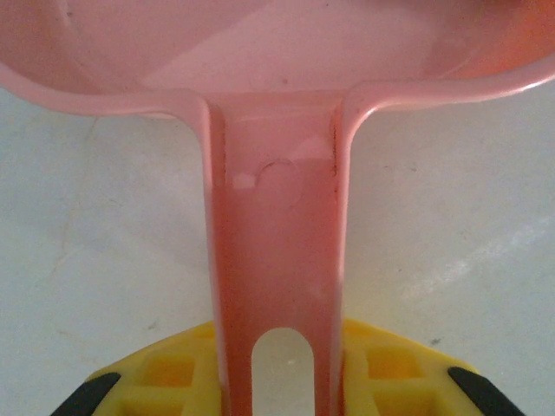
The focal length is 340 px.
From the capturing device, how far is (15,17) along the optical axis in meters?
0.081

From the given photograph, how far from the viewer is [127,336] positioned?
0.106 meters

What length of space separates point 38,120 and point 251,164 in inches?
2.88

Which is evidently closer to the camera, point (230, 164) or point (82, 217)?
point (230, 164)

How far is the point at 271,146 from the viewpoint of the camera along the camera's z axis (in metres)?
0.070

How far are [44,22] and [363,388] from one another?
0.382ft

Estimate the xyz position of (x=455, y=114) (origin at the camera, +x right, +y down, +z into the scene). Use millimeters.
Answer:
(47, -24, 89)

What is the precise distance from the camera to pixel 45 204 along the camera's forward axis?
0.336 feet

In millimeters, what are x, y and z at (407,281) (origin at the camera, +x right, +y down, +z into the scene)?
(36, 21, 96)

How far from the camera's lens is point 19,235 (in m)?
0.105

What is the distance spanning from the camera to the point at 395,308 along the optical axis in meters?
0.097

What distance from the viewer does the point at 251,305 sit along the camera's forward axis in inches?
2.87

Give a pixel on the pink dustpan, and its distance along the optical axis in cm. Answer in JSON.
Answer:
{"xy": [277, 225], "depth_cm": 7.1}

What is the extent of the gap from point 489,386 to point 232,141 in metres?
0.068

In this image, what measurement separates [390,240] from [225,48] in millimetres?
69

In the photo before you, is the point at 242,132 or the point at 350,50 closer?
the point at 242,132

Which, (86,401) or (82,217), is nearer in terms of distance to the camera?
(86,401)

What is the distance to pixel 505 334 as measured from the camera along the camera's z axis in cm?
9.5
